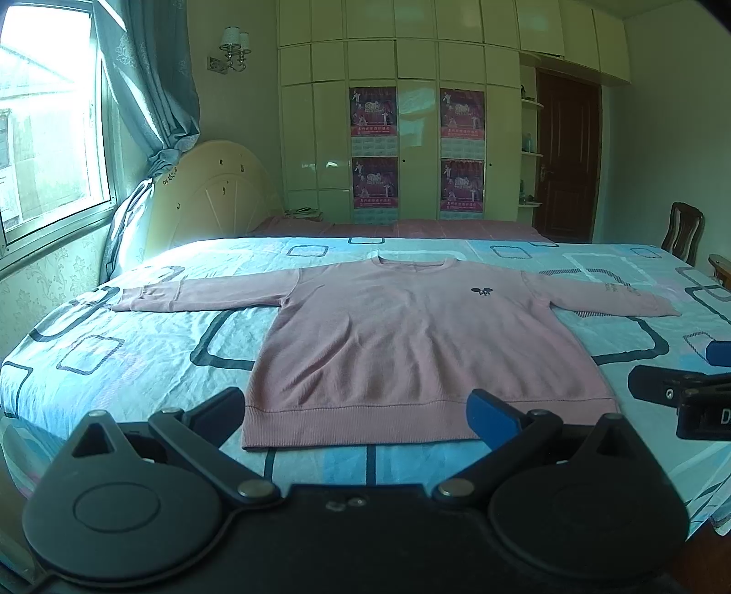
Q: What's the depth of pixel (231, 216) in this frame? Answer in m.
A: Looks like 1.81m.
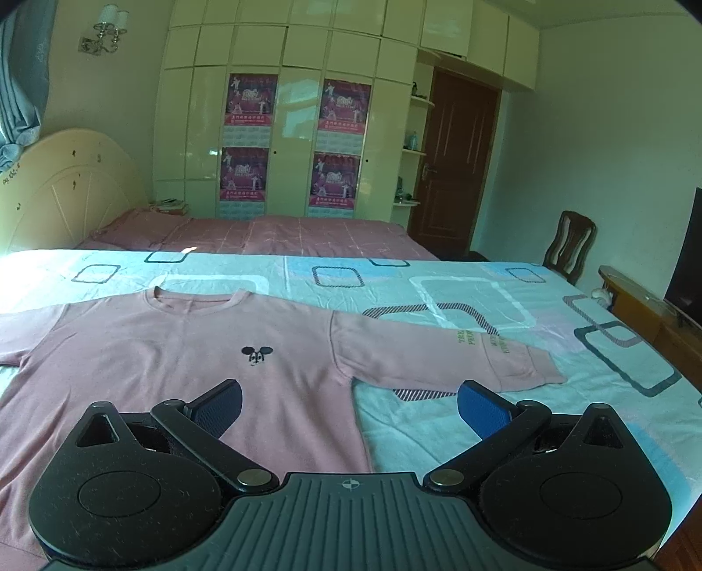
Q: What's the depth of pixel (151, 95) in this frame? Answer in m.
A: Looks like 1.81m.
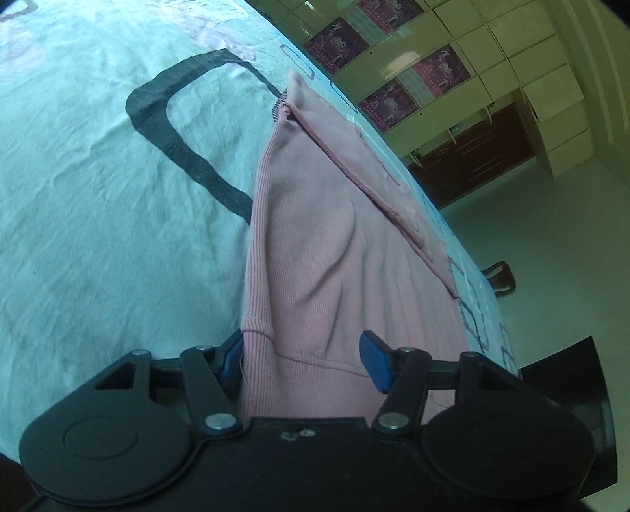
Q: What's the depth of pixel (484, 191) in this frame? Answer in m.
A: Looks like 3.37m.
